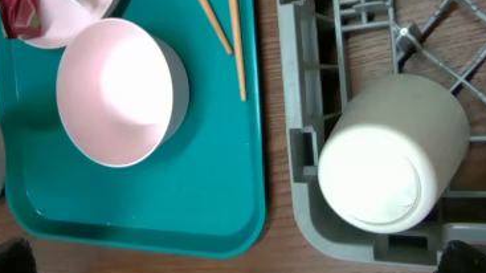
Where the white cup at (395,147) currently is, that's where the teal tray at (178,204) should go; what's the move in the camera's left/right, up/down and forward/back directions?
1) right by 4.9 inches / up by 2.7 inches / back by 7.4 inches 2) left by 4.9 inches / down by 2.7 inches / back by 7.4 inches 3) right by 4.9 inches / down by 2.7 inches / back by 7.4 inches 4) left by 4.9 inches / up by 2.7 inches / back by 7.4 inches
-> 1
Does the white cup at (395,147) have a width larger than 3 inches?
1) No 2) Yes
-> 1
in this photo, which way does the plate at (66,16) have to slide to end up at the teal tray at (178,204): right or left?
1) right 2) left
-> 1
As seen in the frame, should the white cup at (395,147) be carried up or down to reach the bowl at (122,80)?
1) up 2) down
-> 1
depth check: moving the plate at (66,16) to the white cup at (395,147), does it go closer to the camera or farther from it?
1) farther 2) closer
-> 2
